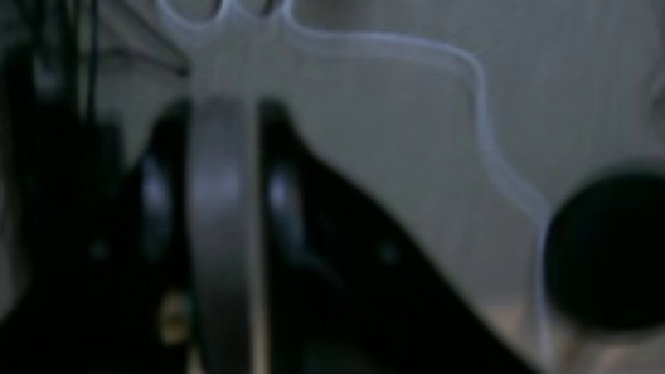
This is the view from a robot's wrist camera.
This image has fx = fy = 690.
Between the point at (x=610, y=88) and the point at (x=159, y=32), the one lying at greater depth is the point at (x=610, y=88).
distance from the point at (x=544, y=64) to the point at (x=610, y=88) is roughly 1.6 inches
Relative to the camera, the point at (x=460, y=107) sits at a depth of 15.5 inches.
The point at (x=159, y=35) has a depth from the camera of 13.9 inches.
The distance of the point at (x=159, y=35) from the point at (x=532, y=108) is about 8.2 inches.
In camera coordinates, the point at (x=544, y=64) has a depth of 15.5 inches.
